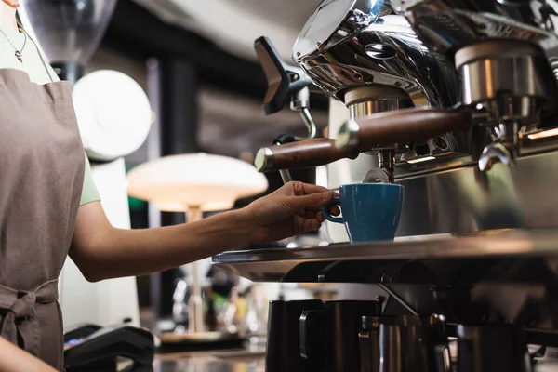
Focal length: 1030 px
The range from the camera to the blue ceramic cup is 4.5ft.
